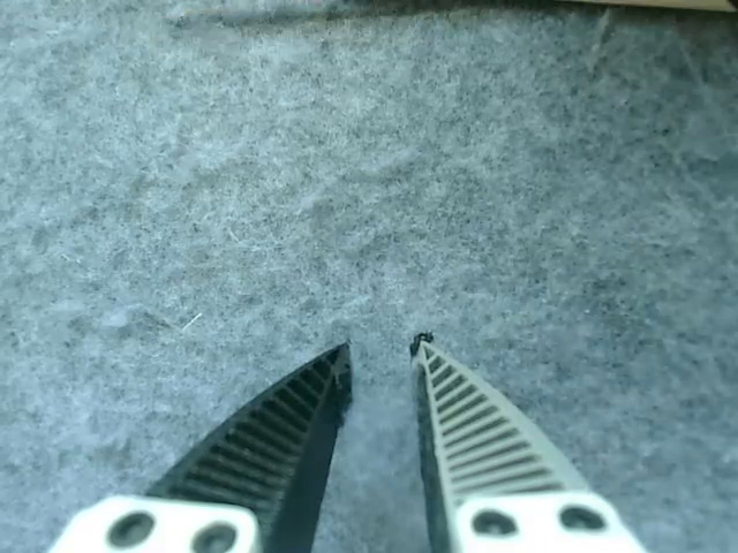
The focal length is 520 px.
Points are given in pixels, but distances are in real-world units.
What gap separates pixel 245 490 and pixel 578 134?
0.11m

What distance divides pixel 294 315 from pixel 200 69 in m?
0.08

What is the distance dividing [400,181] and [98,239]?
0.09 m

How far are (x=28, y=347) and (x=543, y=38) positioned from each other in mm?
169

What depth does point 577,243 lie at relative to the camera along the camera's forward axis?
13.1 cm

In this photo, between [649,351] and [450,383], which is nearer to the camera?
[450,383]

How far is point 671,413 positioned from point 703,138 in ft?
0.22

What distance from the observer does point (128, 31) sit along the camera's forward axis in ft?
0.52

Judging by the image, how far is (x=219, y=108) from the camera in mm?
151

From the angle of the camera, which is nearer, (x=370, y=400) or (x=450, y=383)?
(x=450, y=383)

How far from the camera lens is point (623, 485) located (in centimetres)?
12.4

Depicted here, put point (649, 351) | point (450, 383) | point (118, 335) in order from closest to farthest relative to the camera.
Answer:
point (450, 383) < point (649, 351) < point (118, 335)

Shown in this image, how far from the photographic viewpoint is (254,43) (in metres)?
0.15

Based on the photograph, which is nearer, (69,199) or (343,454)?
(343,454)

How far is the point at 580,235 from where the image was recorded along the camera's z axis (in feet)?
0.43

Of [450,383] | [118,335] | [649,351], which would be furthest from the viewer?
[118,335]

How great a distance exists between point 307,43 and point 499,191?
0.228ft

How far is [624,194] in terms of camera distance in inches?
5.14

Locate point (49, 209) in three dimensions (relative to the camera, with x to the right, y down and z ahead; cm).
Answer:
(-9.6, -2.0, 15.7)

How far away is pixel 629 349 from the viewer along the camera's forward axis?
0.13 m

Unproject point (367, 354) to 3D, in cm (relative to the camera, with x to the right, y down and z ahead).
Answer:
(0.0, 2.0, 13.7)

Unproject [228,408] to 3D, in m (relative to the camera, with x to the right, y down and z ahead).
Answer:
(-0.038, 0.036, 0.142)

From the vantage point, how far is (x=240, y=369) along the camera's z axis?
0.467 ft
